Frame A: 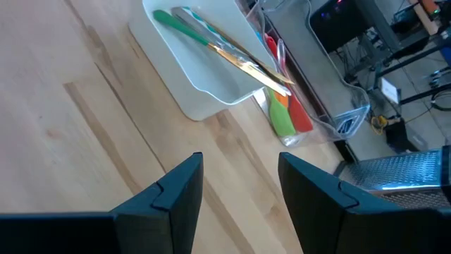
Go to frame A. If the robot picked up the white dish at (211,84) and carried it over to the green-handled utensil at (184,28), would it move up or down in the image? up
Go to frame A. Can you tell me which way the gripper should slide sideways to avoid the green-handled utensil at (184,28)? right
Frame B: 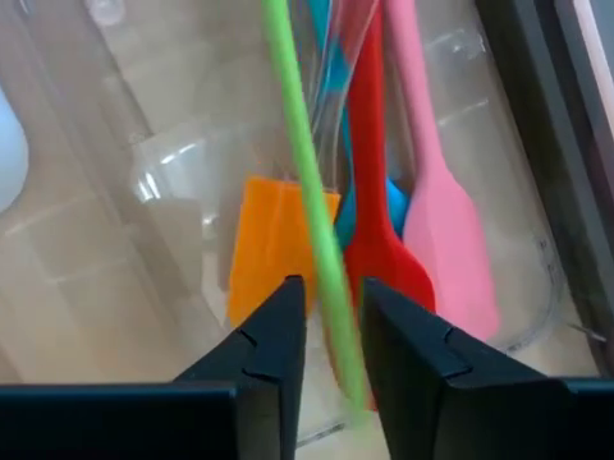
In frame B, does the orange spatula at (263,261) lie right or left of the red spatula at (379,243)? left
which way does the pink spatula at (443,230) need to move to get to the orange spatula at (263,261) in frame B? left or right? left
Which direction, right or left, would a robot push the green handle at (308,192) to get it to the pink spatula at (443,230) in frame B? right
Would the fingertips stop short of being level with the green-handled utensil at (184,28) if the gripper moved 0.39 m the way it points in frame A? nope
